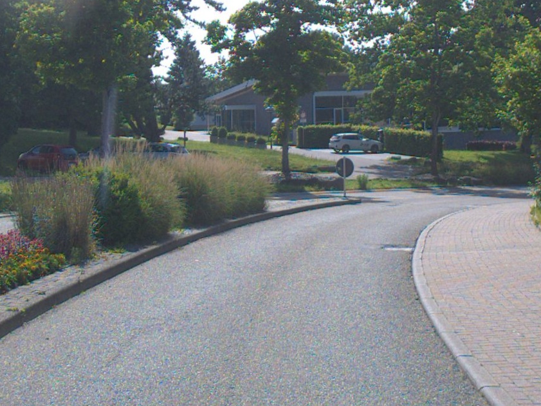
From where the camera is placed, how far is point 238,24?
1683 inches

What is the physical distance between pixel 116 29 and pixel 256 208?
30.1 ft

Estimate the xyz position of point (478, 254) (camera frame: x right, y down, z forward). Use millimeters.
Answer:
(2939, 690, 14909)

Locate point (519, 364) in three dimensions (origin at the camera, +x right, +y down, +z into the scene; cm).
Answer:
(175, 108, 748)

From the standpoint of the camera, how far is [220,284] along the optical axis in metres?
11.9

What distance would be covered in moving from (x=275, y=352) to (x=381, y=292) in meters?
3.47

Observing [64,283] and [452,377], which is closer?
[452,377]

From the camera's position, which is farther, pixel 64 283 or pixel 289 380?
pixel 64 283

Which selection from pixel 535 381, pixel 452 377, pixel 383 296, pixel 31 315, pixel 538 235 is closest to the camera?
pixel 535 381

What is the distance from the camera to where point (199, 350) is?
7.91 m

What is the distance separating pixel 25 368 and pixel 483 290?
5.69m

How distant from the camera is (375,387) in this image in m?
6.76

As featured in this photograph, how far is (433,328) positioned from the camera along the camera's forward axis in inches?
354

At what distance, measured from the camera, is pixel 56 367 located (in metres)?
7.35

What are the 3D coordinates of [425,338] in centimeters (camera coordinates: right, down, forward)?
(127, 106, 870)

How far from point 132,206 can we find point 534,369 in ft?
27.8

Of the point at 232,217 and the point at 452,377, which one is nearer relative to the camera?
the point at 452,377

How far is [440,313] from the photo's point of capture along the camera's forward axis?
977 centimetres

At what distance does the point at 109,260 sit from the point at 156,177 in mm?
3917

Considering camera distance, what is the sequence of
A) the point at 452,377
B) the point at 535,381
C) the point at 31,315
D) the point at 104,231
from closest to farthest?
the point at 535,381 → the point at 452,377 → the point at 31,315 → the point at 104,231

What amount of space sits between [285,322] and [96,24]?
20840 mm

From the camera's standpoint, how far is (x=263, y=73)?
42708 millimetres

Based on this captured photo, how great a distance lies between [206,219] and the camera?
19.2m
